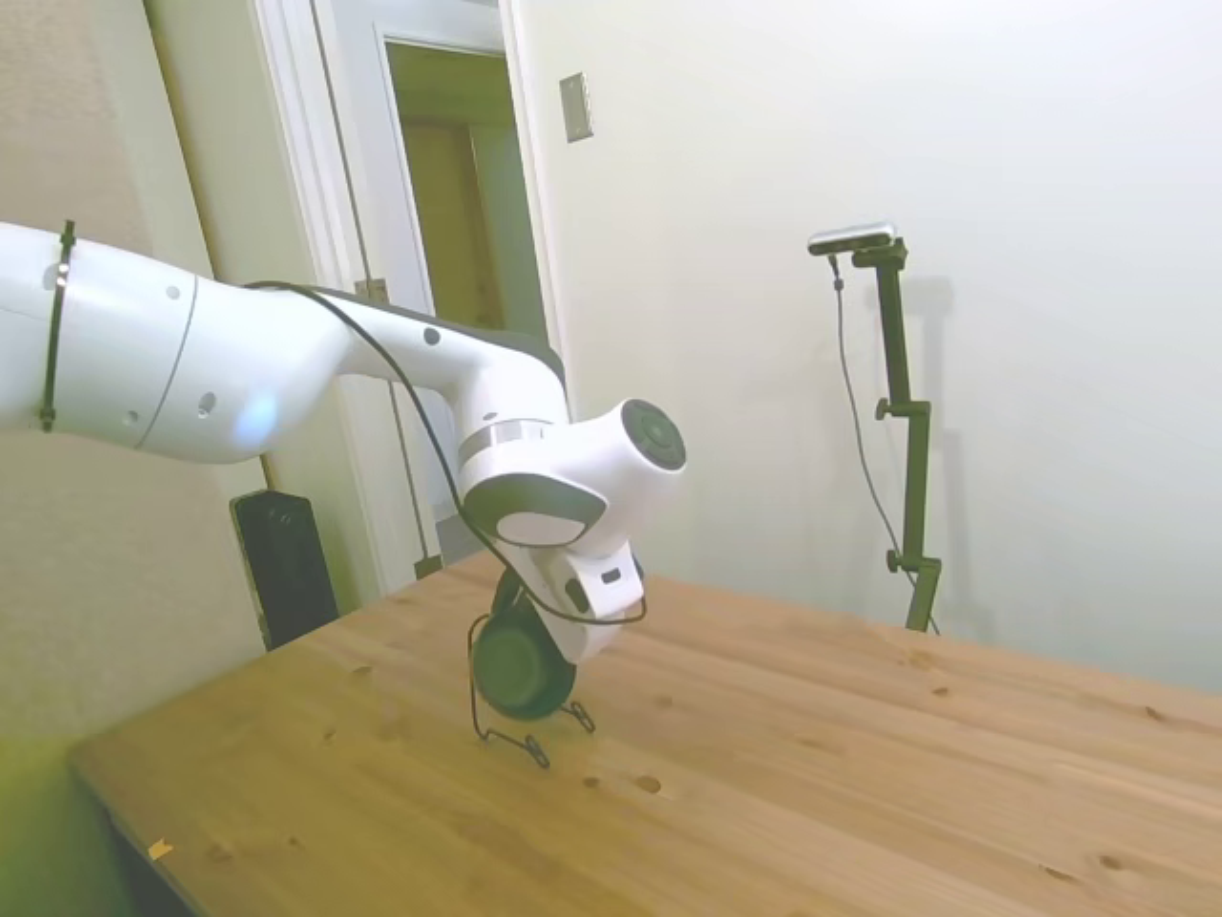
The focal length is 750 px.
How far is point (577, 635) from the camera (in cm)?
70.4
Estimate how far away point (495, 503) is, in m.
0.560
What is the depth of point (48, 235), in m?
0.389
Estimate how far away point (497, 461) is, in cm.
56.1
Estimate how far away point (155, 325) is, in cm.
39.7
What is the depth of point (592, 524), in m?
0.600
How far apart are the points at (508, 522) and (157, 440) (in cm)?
24.0
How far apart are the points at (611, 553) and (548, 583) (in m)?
0.088
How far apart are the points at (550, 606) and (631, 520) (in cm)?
15.8
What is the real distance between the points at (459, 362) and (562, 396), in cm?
8.9
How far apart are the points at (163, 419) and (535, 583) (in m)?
0.395
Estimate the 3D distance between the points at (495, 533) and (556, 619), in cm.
17.7
